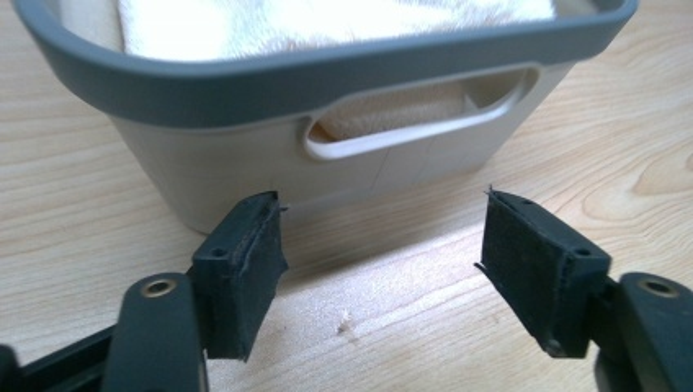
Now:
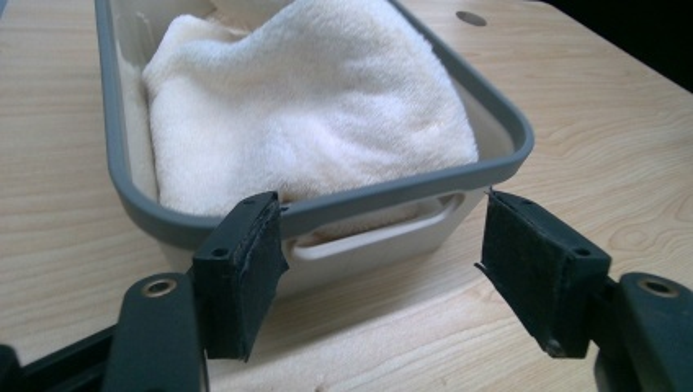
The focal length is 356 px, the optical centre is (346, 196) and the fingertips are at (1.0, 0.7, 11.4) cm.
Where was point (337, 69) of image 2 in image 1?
out of view
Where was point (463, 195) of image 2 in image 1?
[536, 72]
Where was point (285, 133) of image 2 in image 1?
out of view
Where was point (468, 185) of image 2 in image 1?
[544, 55]
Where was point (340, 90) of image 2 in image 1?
out of view
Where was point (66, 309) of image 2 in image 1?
[28, 233]
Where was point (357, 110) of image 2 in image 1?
out of view
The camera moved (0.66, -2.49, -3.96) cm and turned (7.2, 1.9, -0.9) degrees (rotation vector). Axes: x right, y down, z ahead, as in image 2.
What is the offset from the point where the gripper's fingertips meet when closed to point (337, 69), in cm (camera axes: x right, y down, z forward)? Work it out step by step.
Match in image 1: out of view, so can't triangulate
Depth ≈ 17.0 cm
Right of the camera = (x - centre x) · depth / focal length = (337 - 346) · 17.0 / 356 = -0.4 cm
Down from the camera = (y - centre y) · depth / focal length = (69 - 196) · 17.0 / 356 = -6.1 cm
From the fingertips = (right, down, depth) - fingertips = (-0.4, -6.1, 17.0) - (1.0, 0.7, 11.4) = (-1.4, -6.8, 5.6) cm
Between the fingers? no
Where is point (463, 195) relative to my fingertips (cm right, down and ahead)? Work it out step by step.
Match in image 1: (536, 72)
Lens distortion: small
With the camera's turn undone = (536, 72) rotated by (-7.2, -1.9, 0.9) degrees = (516, 125)
Disparity in y = 125 - 195 = -70 px
Pixels from centre = 125 - 196 = -71 px
Depth = (focal length · move down - pixels from centre · move ahead) / disparity = (356 · (-2.49) - (-71) · (-3.96)) / (-70) = (-886.44 - 281.16) / (-70) = -1167.6 / (-70) = 16.7 cm
Right of the camera = (x - centre x) · depth / focal length = (463 - 346) · 16.7 / 356 = 5.5 cm
Down from the camera = (y - centre y) · depth / focal length = (195 - 196) · 16.7 / 356 = 0.0 cm
From the fingertips = (right, down, depth) - fingertips = (5.5, 0.0, 16.7) - (1.0, 0.7, 11.4) = (4.5, -0.7, 5.3) cm
Between the fingers? no
